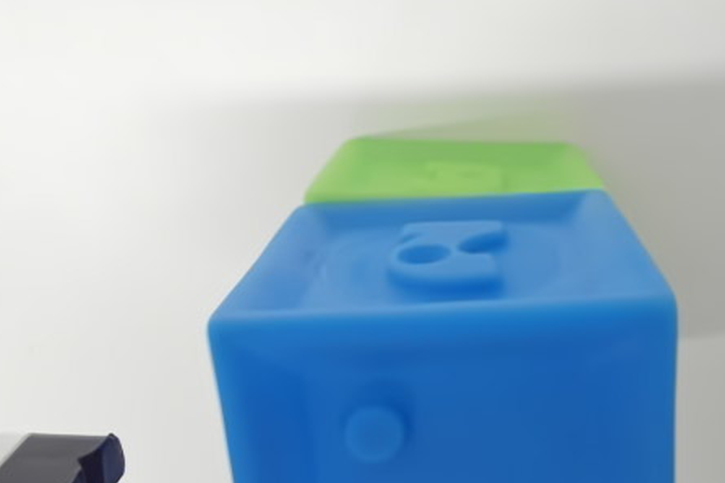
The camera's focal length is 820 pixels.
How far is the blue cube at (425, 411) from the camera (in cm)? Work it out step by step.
Real span ≈ 5.2 cm
Edge pixels: (224, 411), (673, 411)
Span in pixels = 673 - 224 = 449 px
Distance = focal length × real span / span in pixels = 820 × 5.2 / 449 = 9.5 cm
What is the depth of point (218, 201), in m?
0.19
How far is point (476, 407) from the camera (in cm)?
9.6
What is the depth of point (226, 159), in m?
0.19
